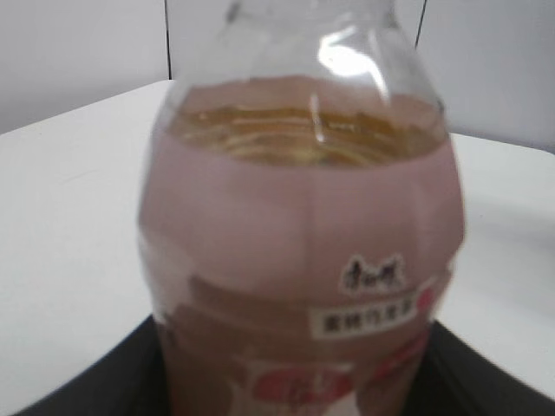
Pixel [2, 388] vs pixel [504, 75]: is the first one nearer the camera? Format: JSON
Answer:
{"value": true}
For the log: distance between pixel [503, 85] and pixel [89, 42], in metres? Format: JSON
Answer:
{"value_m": 0.486}
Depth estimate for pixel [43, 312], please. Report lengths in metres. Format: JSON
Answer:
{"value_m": 0.251}
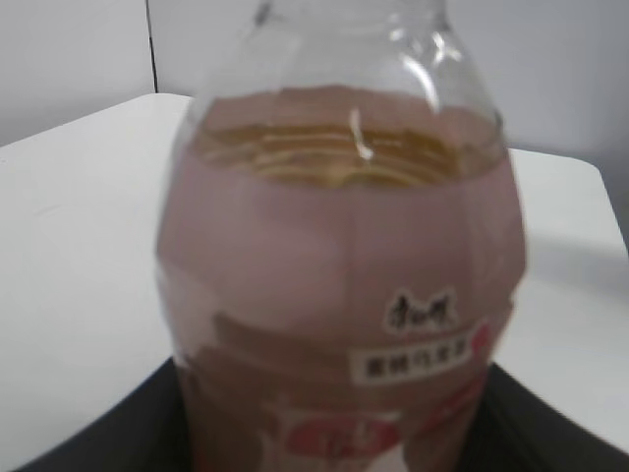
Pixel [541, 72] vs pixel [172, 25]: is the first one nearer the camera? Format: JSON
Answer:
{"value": true}
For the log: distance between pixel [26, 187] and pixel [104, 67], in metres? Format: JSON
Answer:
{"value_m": 0.240}
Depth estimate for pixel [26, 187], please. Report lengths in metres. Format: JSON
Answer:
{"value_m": 0.390}
